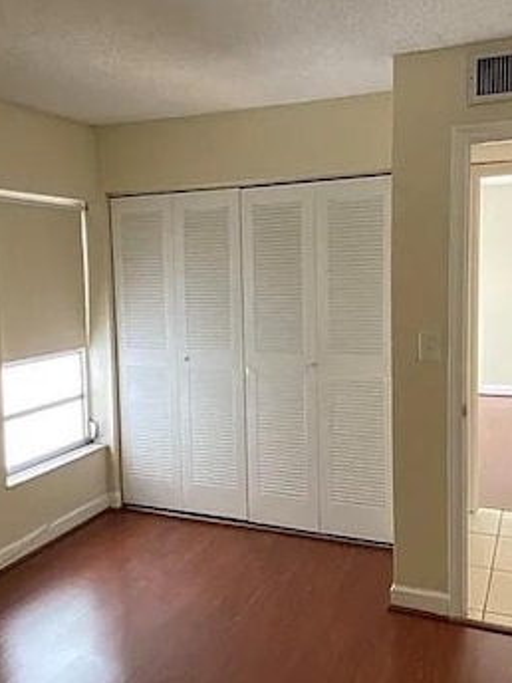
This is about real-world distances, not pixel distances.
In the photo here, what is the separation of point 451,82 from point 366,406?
174cm

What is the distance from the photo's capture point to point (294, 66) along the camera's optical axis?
128 inches

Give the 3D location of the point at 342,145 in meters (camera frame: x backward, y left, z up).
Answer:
(-3.93, -0.45, 1.03)

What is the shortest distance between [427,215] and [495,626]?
1.78 m

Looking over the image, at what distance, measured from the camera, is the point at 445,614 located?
3.28m

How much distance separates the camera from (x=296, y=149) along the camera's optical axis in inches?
159

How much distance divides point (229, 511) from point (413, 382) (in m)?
1.70

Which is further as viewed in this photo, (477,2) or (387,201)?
(387,201)

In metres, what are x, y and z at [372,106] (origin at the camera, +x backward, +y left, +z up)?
(-3.87, -0.59, 1.22)

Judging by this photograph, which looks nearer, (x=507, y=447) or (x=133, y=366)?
(x=133, y=366)

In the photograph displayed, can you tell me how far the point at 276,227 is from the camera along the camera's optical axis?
13.5 feet

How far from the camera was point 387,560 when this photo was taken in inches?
153

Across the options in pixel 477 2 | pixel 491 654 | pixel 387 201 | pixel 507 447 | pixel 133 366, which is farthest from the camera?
pixel 507 447

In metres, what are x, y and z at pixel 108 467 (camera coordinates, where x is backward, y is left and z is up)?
(-4.70, 0.96, -0.81)

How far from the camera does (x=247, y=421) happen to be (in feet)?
14.2

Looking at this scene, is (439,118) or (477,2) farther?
(439,118)

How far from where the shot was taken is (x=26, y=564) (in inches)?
152

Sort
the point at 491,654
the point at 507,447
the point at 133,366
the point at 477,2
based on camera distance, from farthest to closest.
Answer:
the point at 507,447
the point at 133,366
the point at 491,654
the point at 477,2

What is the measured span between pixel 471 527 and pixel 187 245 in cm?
238

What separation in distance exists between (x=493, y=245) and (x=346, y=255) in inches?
209

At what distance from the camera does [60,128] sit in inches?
164

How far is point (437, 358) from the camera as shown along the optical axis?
3.19m

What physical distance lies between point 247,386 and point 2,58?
7.16 ft
